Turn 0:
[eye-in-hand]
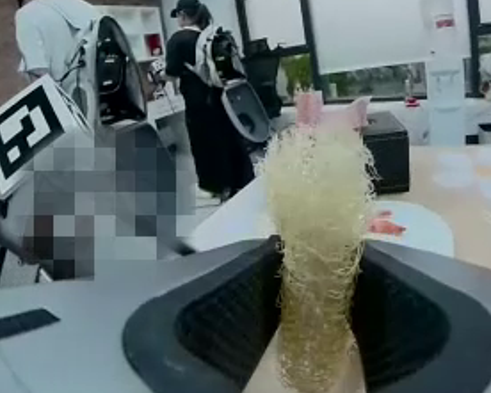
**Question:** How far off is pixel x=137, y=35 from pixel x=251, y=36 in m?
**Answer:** Around 1.43m

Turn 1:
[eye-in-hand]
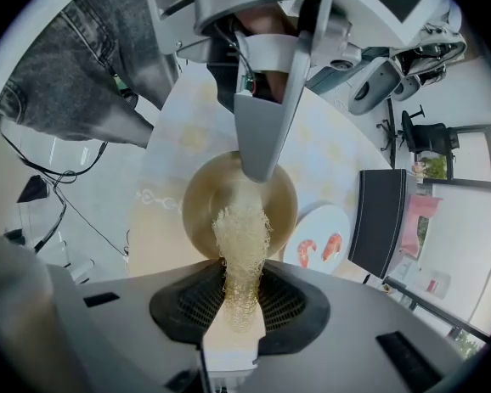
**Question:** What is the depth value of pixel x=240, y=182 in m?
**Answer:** Around 0.16m

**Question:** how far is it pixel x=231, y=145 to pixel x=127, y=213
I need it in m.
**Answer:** Around 1.07m

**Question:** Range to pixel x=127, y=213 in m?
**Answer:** Around 0.75m

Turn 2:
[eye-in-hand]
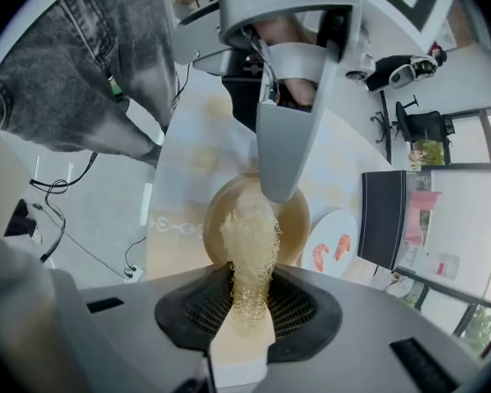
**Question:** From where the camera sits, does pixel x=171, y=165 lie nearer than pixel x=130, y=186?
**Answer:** Yes

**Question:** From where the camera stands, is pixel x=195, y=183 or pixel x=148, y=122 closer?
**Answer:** Pixel x=195, y=183

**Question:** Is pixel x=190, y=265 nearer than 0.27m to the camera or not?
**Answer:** Yes

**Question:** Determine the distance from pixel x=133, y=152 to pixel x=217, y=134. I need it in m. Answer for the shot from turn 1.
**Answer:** Around 0.99m

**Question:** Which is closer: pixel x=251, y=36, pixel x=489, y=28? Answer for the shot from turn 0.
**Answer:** Pixel x=489, y=28

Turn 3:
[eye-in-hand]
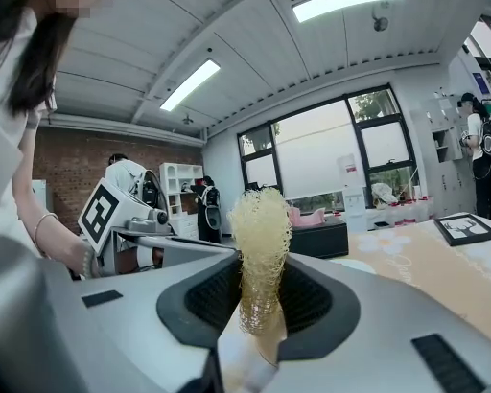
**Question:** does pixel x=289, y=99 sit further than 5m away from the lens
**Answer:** No

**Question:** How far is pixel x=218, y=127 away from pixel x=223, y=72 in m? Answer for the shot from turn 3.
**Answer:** Around 1.69m

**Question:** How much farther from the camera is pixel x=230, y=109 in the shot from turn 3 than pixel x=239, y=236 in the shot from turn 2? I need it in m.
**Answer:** 2.84m

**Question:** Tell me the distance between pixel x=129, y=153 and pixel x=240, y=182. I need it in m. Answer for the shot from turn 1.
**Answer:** Around 1.04m

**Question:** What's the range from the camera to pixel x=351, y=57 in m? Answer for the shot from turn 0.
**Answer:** Around 2.39m

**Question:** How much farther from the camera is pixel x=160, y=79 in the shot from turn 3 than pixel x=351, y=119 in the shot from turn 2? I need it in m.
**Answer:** 0.36m

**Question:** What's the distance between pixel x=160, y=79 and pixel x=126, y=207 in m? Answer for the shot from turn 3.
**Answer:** Around 2.39m

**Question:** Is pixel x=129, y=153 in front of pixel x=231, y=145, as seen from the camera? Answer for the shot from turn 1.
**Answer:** No

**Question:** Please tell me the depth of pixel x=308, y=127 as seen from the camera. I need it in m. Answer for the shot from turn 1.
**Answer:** Around 0.19m

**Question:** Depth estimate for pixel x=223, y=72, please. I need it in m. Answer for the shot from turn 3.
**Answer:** Around 1.83m

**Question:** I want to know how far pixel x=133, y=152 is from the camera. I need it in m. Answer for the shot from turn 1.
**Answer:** Around 0.72m

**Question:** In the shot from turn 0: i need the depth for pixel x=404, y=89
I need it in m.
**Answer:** Around 2.25m

